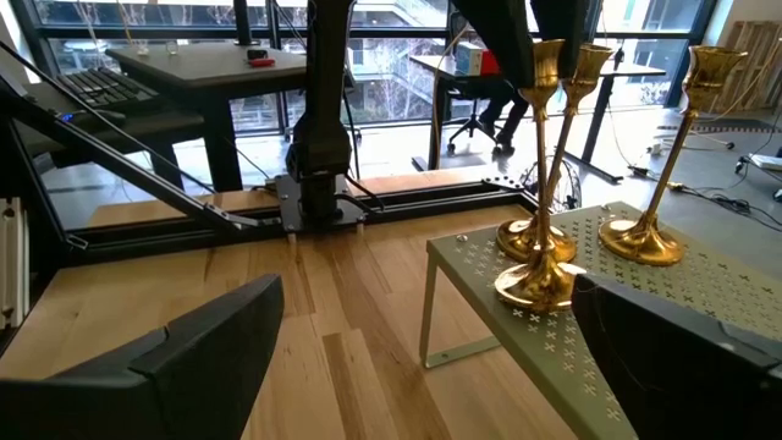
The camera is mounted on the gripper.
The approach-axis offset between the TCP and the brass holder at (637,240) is 8.3 in.
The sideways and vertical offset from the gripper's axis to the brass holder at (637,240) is 7.6 in right and 3.1 in down.
